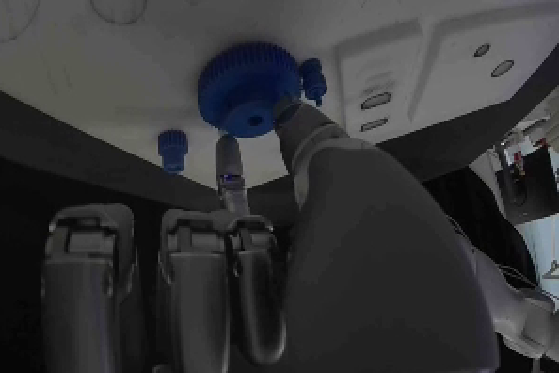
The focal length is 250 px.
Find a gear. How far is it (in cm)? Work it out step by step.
Pixel: (249, 87)
Edge pixels: (213, 127), (280, 47)
Size in pixels = sqrt((280 - 213)^2 + (127 - 47)^2) = 104 px
Real size: about 5.2 cm
Distance from the camera = focal length * real size / size in pixels = 250 * 5.2 / 104 = 12.5 cm
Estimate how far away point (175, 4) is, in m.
0.09
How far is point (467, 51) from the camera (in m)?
0.14
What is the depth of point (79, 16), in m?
0.07
